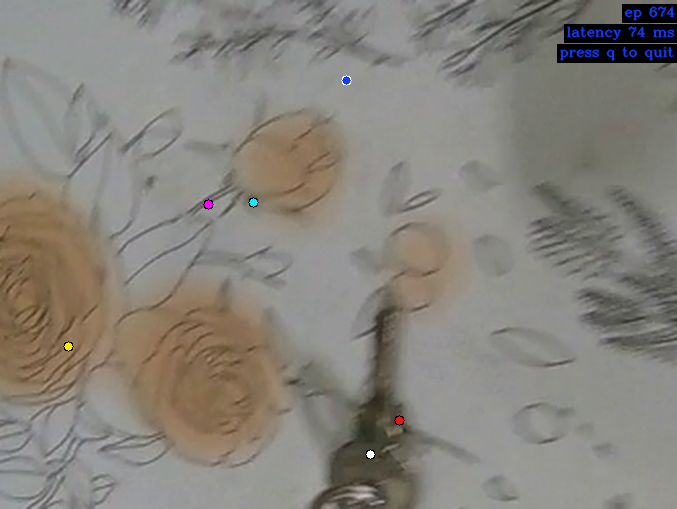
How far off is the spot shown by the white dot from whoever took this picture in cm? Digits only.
12.4
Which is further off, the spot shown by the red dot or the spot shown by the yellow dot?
spot shown by the yellow dot
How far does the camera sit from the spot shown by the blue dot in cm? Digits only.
12.9
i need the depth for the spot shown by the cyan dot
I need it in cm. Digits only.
13.3
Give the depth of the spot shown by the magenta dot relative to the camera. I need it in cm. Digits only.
13.6
